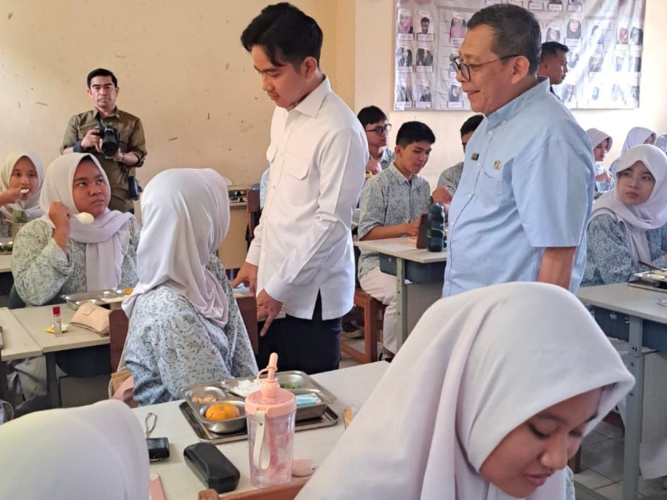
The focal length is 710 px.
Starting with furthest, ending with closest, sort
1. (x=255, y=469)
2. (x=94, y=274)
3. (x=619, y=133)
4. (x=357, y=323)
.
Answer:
(x=619, y=133)
(x=357, y=323)
(x=94, y=274)
(x=255, y=469)

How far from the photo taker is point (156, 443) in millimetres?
1464

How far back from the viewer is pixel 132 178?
17.2 feet

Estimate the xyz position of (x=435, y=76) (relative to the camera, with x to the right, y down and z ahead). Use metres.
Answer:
(0.90, -1.54, 6.34)

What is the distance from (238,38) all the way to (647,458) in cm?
464

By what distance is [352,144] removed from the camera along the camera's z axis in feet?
7.41

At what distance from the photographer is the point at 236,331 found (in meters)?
2.06

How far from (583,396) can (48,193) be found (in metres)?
2.69

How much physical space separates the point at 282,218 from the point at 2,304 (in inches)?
83.6

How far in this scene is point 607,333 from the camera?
2.70 m

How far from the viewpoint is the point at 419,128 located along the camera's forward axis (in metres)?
4.17

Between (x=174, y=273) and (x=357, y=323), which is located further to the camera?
(x=357, y=323)

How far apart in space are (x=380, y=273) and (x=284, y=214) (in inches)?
69.5

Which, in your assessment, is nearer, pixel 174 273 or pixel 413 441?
pixel 413 441

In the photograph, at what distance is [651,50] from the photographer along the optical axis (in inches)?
296

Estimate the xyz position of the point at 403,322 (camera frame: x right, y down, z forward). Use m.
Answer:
(0.36, 0.37, 3.66)

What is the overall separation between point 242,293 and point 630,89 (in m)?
6.14

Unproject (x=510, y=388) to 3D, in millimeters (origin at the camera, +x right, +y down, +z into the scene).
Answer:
(220, 172, 886)

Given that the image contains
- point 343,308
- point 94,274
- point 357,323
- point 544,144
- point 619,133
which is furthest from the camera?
point 619,133

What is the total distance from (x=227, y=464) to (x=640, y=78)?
7.38 meters

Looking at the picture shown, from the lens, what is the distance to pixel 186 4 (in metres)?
5.75

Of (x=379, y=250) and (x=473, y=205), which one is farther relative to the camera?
(x=379, y=250)

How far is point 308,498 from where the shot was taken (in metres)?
0.97
